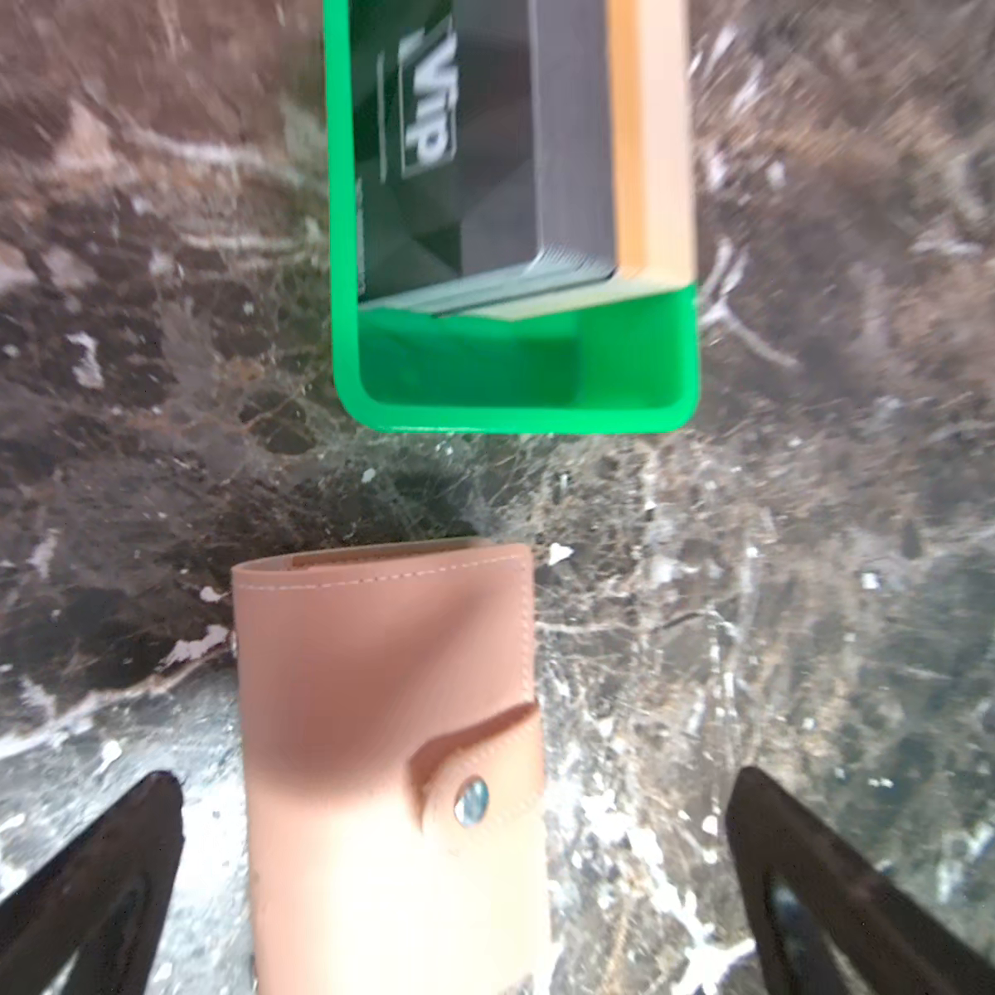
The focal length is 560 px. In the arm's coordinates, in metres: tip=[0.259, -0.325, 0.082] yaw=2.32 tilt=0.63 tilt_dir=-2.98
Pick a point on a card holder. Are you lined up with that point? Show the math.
Card holder: at (392, 733)
Where the gripper would land if lowered vertically: (387, 730)
Error right in the image ≈ 0.001 m
Error up in the image ≈ -0.001 m
Image right, in the arm's axes = (cos(yaw), sin(yaw)) = (cos(2.32), sin(2.32)) = (-0.681, 0.732)
Image up, in the arm's axes = (-sin(yaw), cos(yaw)) = (-0.732, -0.681)
Move = error right × image right + error up × image up = 0.001 × (-0.681, 0.732) + (-0.001) × (-0.732, -0.681) = (0.000, 0.001) m
Target = tip + move = (0.259, -0.325) + (0.000, 0.001) = (0.259, -0.324) m
Distance to move = √(0.000² + 0.001²) = 0.001 m
Lined up (within 0.02 m)? 0.001 < 0.02, so yes
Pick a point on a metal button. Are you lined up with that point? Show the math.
Metal button: at (472, 806)
Where the gripper would land if lowered vertically: (387, 730)
Error right in the image ≈ 0.020 m
Error up in the image ≈ -0.018 m
Image right, in the arm's axes = (cos(yaw), sin(yaw)) = (cos(2.32), sin(2.32)) = (-0.681, 0.732)
Image up, in the arm's axes = (-sin(yaw), cos(yaw)) = (-0.732, -0.681)
Move = error right × image right + error up × image up = 0.020 × (-0.681, 0.732) + (-0.018) × (-0.732, -0.681) = (0.000, 0.027) m
Target = tip + move = (0.259, -0.325) + (0.000, 0.027) = (0.259, -0.298) m
Distance to move = √(0.000² + 0.027²) = 0.027 m
Lined up (within 0.02 m)? 0.027 ≥ 0.02, so no
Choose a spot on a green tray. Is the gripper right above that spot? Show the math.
Green tray: at (514, 419)
Where the gripper would land if lowered vertically: (387, 730)
Error right in the image ≈ 0.027 m
Error up in the image ≈ 0.065 m
Image right, in the arm's axes = (cos(yaw), sin(yaw)) = (cos(2.32), sin(2.32)) = (-0.681, 0.732)
Image up, in the arm's axes = (-sin(yaw), cos(yaw)) = (-0.732, -0.681)
Move = error right × image right + error up × image up = 0.027 × (-0.681, 0.732) + 0.065 × (-0.732, -0.681) = (-0.066, -0.025) m
Target = tip + move = (0.259, -0.325) + (-0.066, -0.025) = (0.193, -0.350) m
Distance to move = √((-0.066)² + (-0.025)²) = 0.071 m
Lined up (within 0.02 m)? 0.071 ≥ 0.02, so no
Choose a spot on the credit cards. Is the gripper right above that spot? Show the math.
Credit cards: at (516, 147)
Where the gripper would land if lowered vertically: (387, 730)
Error right in the image ≈ 0.024 m
Error up in the image ≈ 0.121 m
Image right, in the arm's axes = (cos(yaw), sin(yaw)) = (cos(2.32), sin(2.32)) = (-0.681, 0.732)
Image up, in the arm's axes = (-sin(yaw), cos(yaw)) = (-0.732, -0.681)
Move = error right × image right + error up × image up = 0.024 × (-0.681, 0.732) + 0.121 × (-0.732, -0.681) = (-0.105, -0.065) m
Target = tip + move = (0.259, -0.325) + (-0.105, -0.065) = (0.154, -0.390) m
Distance to move = √((-0.105)² + (-0.065)²) = 0.123 m
Lined up (within 0.02 m)? 0.123 ≥ 0.02, so no
